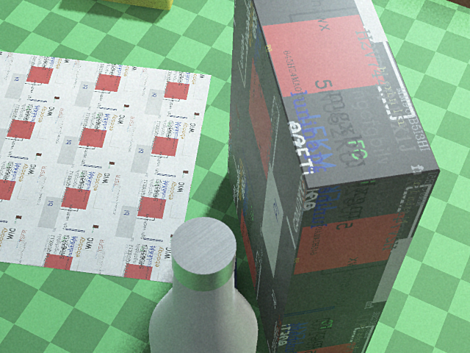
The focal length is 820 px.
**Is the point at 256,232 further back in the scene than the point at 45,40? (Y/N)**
N

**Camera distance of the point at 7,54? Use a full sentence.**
The picture puts the point at 7,54 at a depth of 747 millimetres.

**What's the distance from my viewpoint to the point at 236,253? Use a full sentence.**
In camera coordinates, the point at 236,253 has a depth of 638 millimetres.

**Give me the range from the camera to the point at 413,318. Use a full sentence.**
Measured from the camera, the point at 413,318 is 611 millimetres away.

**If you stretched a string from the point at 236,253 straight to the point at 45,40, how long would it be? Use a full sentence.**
The 3D distance between the point at 236,253 and the point at 45,40 comes to 282 millimetres.

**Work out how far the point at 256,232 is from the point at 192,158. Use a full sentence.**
The straight-line distance between the point at 256,232 and the point at 192,158 is 140 millimetres.

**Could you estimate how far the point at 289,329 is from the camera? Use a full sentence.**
Measured from the camera, the point at 289,329 is 527 millimetres away.

